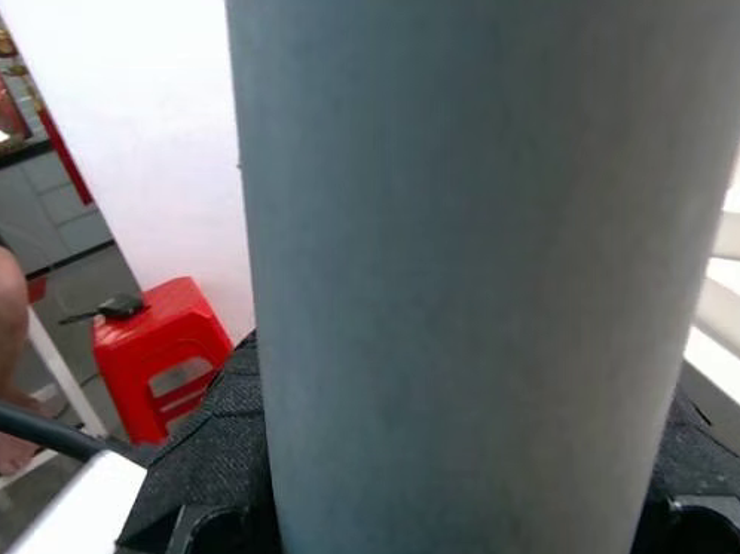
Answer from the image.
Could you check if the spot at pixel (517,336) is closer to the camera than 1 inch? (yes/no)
No
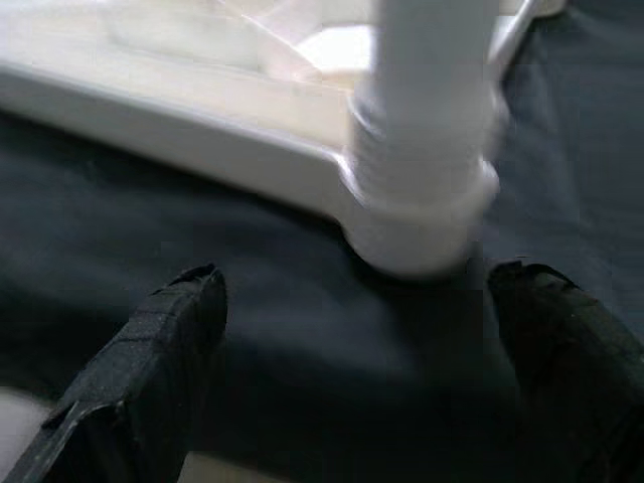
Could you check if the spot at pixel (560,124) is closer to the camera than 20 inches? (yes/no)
Yes
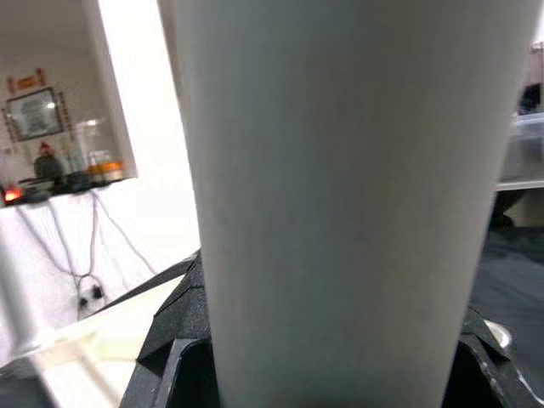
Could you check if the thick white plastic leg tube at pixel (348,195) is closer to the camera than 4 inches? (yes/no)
Yes
